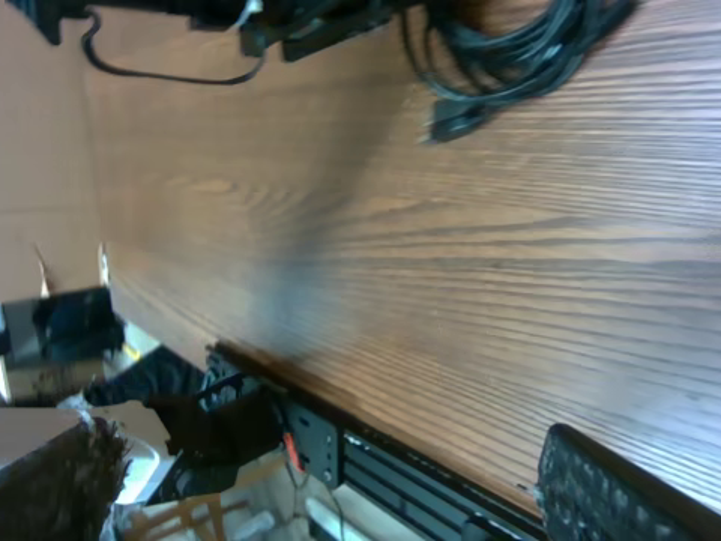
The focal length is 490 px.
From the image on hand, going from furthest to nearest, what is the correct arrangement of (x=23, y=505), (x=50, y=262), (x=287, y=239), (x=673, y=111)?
(x=50, y=262) > (x=287, y=239) > (x=673, y=111) > (x=23, y=505)

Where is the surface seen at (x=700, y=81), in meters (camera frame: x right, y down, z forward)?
(0.160, -0.089, 0.235)

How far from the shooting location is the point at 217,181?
21.71 inches

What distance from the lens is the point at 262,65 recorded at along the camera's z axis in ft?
1.503

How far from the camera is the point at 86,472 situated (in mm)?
76

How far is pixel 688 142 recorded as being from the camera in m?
0.243

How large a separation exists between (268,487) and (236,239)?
2191 mm

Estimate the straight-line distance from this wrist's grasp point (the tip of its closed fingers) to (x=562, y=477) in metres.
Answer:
0.042

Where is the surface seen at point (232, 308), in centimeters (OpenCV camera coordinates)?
(-15.4, 4.6, 57.7)

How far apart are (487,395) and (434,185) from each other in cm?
15.3

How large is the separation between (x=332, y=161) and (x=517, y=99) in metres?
0.168

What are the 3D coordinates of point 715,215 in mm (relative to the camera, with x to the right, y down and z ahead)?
(170, -26, 241)

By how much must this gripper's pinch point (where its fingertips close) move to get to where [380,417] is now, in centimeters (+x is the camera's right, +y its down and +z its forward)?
(2.2, 9.4, 33.3)

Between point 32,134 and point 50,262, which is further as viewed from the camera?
point 50,262

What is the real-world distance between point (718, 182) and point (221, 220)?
464 mm

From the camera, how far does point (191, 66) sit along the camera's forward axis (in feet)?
1.798

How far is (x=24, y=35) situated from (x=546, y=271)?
859 millimetres

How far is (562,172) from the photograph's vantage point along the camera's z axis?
0.286 meters

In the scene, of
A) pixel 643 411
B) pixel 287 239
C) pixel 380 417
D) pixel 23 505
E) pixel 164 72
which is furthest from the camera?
pixel 164 72

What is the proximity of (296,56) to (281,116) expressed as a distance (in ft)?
0.526

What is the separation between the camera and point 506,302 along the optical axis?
1.068 feet

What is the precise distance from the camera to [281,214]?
0.478 m

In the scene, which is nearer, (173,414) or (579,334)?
(579,334)

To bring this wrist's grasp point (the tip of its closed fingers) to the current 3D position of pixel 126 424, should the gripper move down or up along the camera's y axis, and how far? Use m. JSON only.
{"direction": "down", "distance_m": 0.081}

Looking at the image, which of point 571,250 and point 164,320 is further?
point 164,320

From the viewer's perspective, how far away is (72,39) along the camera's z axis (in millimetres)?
778

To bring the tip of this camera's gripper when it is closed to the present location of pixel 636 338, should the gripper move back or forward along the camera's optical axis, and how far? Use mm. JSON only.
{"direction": "forward", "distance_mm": 180}
